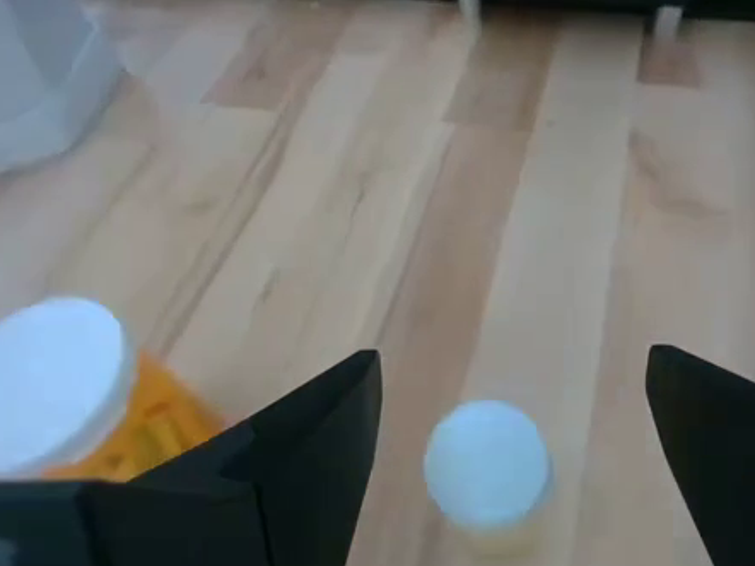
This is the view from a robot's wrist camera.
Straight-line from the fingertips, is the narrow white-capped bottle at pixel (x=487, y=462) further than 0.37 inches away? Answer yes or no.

yes

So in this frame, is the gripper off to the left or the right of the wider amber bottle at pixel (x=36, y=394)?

right

